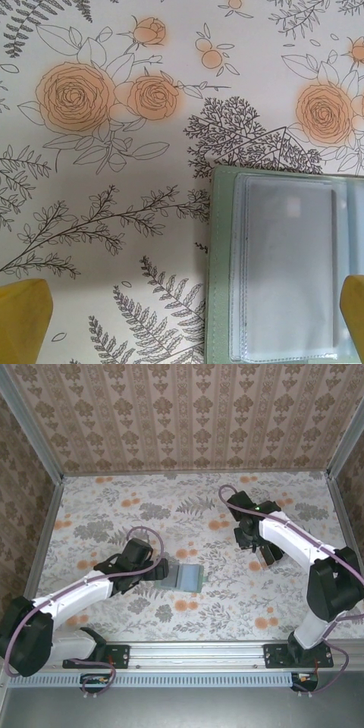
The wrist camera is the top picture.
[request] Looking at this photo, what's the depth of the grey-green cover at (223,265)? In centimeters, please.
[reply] It's roughly 15.8 cm from the lens.
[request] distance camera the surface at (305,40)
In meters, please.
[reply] About 0.186 m.
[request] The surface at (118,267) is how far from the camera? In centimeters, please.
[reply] Its depth is about 15.0 cm.
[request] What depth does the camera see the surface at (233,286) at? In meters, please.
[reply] Roughly 0.157 m.
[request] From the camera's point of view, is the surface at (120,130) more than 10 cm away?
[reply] Yes
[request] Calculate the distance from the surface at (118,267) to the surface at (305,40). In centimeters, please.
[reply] I get 17.8 cm.
